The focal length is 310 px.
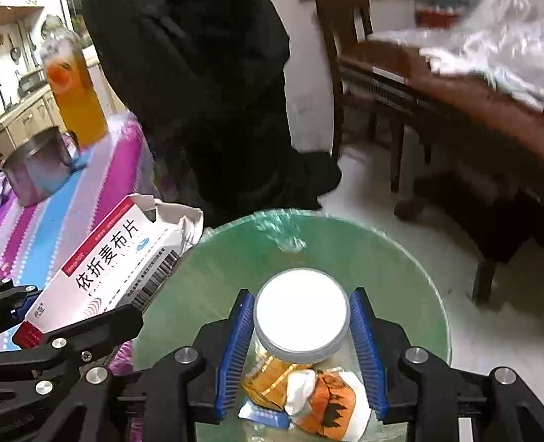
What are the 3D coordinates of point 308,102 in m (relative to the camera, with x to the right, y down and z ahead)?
(0.187, -0.638, 1.555)

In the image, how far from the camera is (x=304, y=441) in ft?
0.851

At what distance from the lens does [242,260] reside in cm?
30.5

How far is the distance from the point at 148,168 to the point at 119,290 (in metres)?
0.427

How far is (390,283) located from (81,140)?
0.632 metres

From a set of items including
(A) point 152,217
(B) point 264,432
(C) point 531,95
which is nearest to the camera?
(A) point 152,217

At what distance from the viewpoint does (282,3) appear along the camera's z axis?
3.885ft

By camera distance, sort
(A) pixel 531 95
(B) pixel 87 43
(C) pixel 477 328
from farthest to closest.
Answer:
1. (B) pixel 87 43
2. (C) pixel 477 328
3. (A) pixel 531 95

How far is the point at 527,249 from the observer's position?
37.31 inches

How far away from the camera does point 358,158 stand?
5.445 ft

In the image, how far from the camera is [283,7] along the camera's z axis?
1201mm

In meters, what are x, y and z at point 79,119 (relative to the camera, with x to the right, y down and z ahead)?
(-0.402, -0.206, 0.519)

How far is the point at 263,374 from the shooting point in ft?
0.921

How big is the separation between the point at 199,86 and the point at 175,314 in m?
0.352

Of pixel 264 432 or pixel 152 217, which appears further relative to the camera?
pixel 264 432

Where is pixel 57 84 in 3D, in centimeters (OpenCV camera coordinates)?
(-42.7, -26.2, 44.7)

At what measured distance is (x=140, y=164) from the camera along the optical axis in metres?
0.480

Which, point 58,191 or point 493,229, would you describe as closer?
point 58,191

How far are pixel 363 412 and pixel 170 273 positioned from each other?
211 mm

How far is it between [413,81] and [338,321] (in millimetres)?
549

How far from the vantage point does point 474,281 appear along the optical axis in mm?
884

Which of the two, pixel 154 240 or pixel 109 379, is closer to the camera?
pixel 109 379

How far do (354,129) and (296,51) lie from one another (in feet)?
1.890
